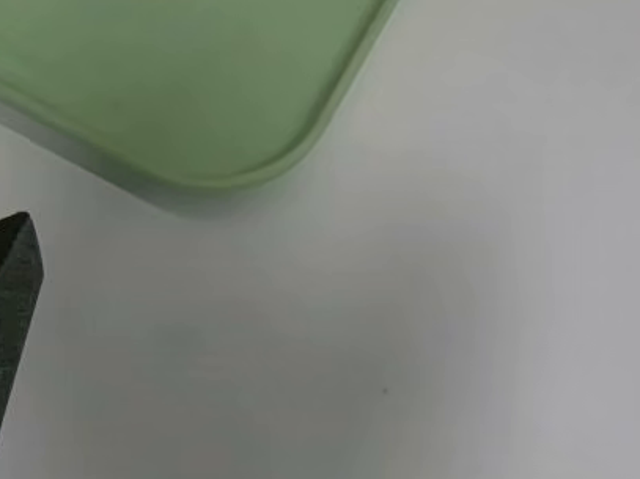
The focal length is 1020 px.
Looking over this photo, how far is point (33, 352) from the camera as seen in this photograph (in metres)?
0.265

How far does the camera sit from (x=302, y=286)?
0.277 metres

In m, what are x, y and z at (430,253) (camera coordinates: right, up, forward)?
(0.031, -0.004, 0.283)

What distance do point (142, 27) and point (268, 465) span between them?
0.129 metres

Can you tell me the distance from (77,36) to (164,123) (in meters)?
0.036

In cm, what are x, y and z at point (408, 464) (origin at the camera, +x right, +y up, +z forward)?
(2.3, -5.9, 26.5)

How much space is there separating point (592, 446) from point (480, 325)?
4.4cm

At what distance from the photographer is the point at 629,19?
1.024 ft

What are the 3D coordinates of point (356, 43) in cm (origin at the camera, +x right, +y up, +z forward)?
(1.1, 5.7, 29.9)

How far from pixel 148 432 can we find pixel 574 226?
13.1cm

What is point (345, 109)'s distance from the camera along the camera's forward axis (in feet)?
0.966

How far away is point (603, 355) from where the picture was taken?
0.914 feet

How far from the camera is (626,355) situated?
0.279 m

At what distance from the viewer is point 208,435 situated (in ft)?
0.864

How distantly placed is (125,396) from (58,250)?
4.4 centimetres

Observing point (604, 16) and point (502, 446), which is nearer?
point (502, 446)

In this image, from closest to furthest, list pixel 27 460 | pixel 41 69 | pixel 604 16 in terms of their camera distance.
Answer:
1. pixel 27 460
2. pixel 41 69
3. pixel 604 16

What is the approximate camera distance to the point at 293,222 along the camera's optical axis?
0.283 meters

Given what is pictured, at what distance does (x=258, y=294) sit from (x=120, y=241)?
0.131 ft

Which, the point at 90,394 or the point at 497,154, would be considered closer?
the point at 90,394

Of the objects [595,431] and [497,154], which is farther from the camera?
[497,154]

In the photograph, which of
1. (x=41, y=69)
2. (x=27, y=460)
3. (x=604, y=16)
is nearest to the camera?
(x=27, y=460)

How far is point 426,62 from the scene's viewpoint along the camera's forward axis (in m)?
0.301
